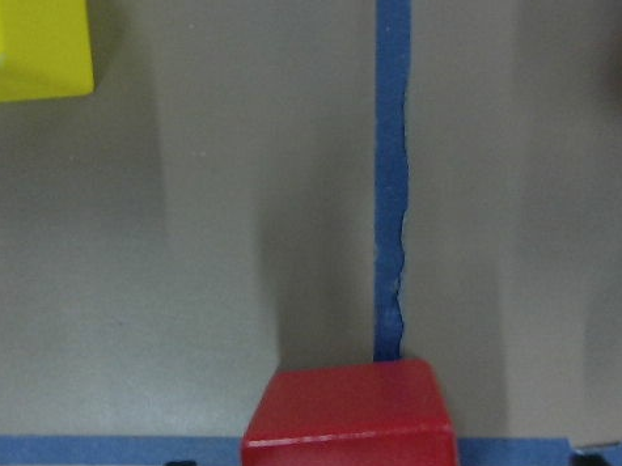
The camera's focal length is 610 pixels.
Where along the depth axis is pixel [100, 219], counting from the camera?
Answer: 18.4 cm
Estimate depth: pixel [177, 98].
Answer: 17.9 cm
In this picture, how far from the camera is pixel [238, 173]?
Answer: 18.0 cm
